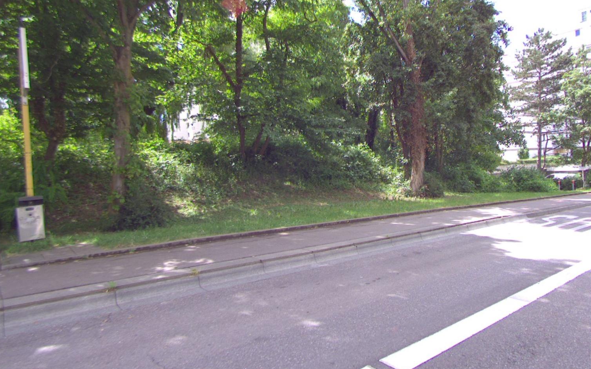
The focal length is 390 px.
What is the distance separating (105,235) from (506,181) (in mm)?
24150

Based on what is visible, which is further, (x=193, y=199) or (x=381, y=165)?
(x=381, y=165)

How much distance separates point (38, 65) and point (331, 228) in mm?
8461

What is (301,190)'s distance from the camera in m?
15.0

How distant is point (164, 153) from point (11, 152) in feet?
13.9

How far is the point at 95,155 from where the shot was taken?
12.7 m

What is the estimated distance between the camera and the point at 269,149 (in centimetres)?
1798

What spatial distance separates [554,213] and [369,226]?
757cm

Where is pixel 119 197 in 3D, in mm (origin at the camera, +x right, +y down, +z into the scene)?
(-3901, 272, 8884)

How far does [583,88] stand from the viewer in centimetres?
2414

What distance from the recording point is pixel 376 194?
16267 mm

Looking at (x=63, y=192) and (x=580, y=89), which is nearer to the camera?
(x=63, y=192)

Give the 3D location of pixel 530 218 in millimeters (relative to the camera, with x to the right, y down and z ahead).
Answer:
(6794, 961, 10976)

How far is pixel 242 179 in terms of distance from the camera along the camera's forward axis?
14.8 metres

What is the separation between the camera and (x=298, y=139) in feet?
66.5

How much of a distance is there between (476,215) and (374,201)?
12.6ft

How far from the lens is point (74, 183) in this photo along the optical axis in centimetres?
1169

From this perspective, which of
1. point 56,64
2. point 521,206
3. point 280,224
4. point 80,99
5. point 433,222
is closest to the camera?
point 280,224

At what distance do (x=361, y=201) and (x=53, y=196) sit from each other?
31.6 ft

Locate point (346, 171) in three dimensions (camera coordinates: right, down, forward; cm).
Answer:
(236, -60, 1750)

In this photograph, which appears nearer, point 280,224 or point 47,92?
point 280,224

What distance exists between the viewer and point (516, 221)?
10572mm

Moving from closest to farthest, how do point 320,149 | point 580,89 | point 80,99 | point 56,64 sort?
point 56,64, point 80,99, point 320,149, point 580,89
